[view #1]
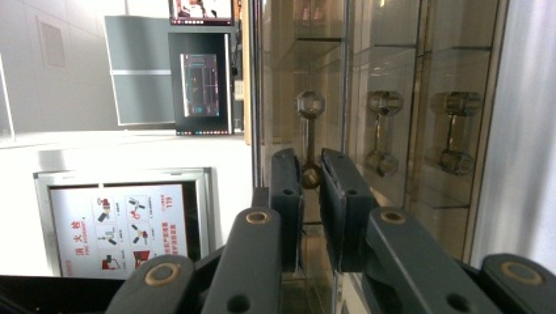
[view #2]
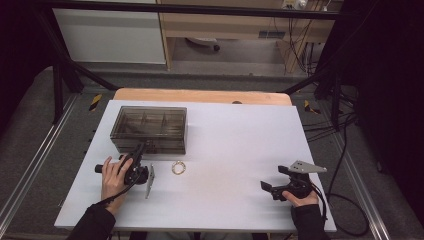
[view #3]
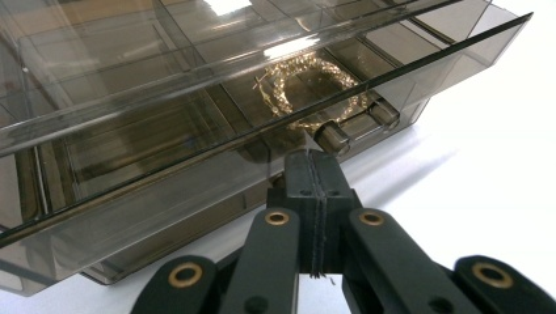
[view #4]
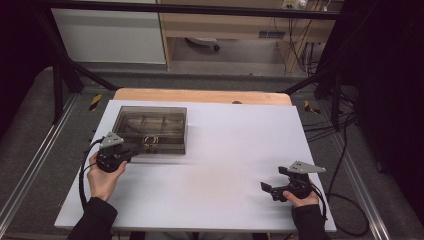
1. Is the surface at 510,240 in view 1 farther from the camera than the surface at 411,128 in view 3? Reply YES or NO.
NO
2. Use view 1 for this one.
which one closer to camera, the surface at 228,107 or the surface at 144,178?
The surface at 144,178
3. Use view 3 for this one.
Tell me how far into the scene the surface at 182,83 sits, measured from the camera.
0.07 meters
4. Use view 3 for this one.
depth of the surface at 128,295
0.15 meters
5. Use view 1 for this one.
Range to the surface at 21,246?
1.39 meters
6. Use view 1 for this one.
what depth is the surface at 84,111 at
2.48 meters
